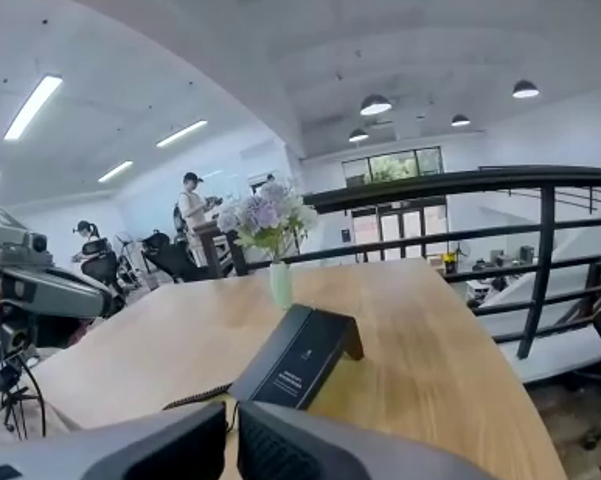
For point (418, 148) and point (154, 334), whose distance to the camera is larger?
(a) point (154, 334)
(b) point (418, 148)
b
What's the distance to point (148, 100) from the camera position?
(a) 1.69 m
(b) 3.36 m
(c) 0.85 m
b
Could you work out the distance between point (224, 126) and point (418, 337)?
(a) 3.25 m
(b) 5.04 m
(c) 2.10 m
b
Work out whether point (89, 311) or point (142, 121) is the more distant one.
(a) point (89, 311)
(b) point (142, 121)
b
